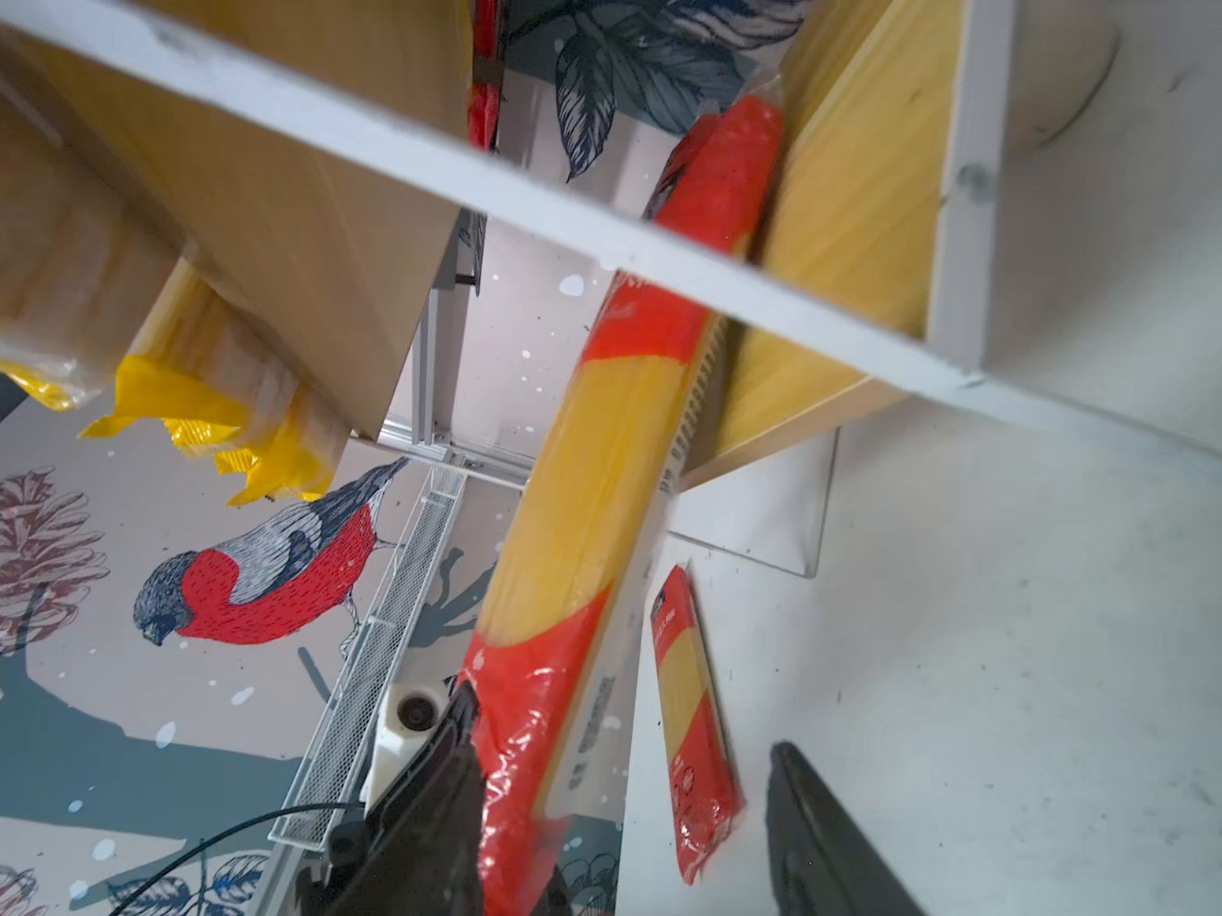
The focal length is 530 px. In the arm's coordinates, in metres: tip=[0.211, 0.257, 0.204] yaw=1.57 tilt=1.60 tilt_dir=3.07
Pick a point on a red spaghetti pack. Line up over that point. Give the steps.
Red spaghetti pack: pixel (703, 785)
Where the gripper would land: right of the picture
Gap right in the picture ≈ -0.265 m
Gap up in the picture ≈ 0.239 m
Picture right, in the arm's axes = (cos(yaw), sin(yaw)) = (cos(1.57), sin(1.57)) = (0.001, 1.000)
Picture up, in the arm's axes = (-sin(yaw), cos(yaw)) = (-1.000, 0.001)
Move = gap right · picture right + gap up · picture up = -0.265 · (0.001, 1.000) + 0.239 · (-1.000, 0.001) = (-0.239, -0.265) m
Target = tip + move = (0.211, 0.257) + (-0.239, -0.265) = (-0.028, -0.008) m
Distance to move = √((-0.239)² + (-0.265)²) = 0.357 m
Lined up already (within 0.02 m)? 0.357 ≥ 0.02, so no
